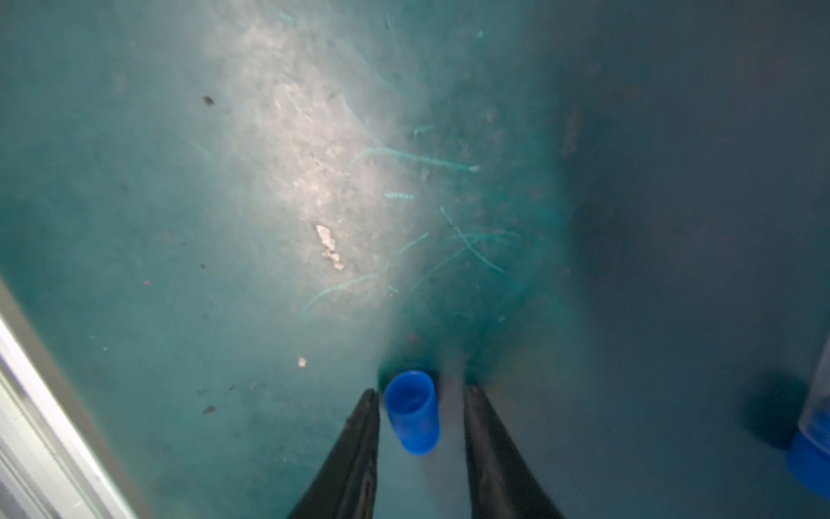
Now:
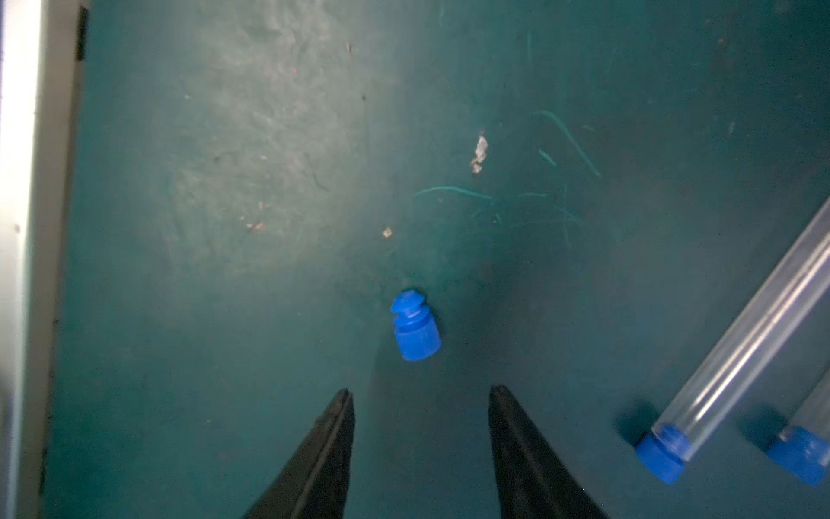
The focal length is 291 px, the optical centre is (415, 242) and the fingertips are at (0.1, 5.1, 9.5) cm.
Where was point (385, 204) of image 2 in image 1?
[284, 337]
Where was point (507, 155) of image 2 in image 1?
[353, 232]
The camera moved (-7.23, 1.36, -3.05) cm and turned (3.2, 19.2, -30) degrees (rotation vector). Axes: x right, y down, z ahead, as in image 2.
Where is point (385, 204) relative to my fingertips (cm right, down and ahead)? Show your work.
In image 1: (284, 337)
Lens distortion: small
Corrected for the turn = (284, 337) rotated by (-3.2, -19.2, 30) degrees = (91, 252)
Shift in x = 91 − 385 = -294 px
Pixels from centre = 91 − 415 = -324 px
Depth = (focal length × move right − pixels from centre × move ahead) / shift = (291 × (-7.23) − (-324) × (-3.05)) / (-294) = (-2103.93 − 988.2) / (-294) = -3092.13 / (-294) = 10.5 cm
Right of the camera = (x − centre x) × depth / focal length = (385 − 415) × 10.5 / 291 = -1.1 cm
Down from the camera = (y − centre y) × depth / focal length = (204 − 242) × 10.5 / 291 = -1.4 cm
From the fingertips = (right, down, depth) − fingertips = (-1.1, -1.4, 10.5) − (0.1, 5.1, 9.5) = (-1.2, -6.5, 1.0) cm
Between the fingers? no
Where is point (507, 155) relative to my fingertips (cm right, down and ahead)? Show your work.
In image 1: (353, 232)
Lens distortion: small
Corrected for the turn = (353, 232) rotated by (-3.2, -19.2, 30) degrees = (256, 187)
Shift in x = 256 − 507 = -251 px
Pixels from centre = 256 − 415 = -159 px
Depth = (focal length × move right − pixels from centre × move ahead) / shift = (291 × (-7.23) − (-159) × (-3.05)) / (-251) = (-2103.93 − 484.95) / (-251) = -2588.88 / (-251) = 10.3 cm
Right of the camera ≈ 3.2 cm
Down from the camera ≈ -2.9 cm
From the fingertips = (right, down, depth) − fingertips = (3.2, -2.9, 10.3) − (0.1, 5.1, 9.5) = (3.1, -8.0, 0.8) cm
Between the fingers? no
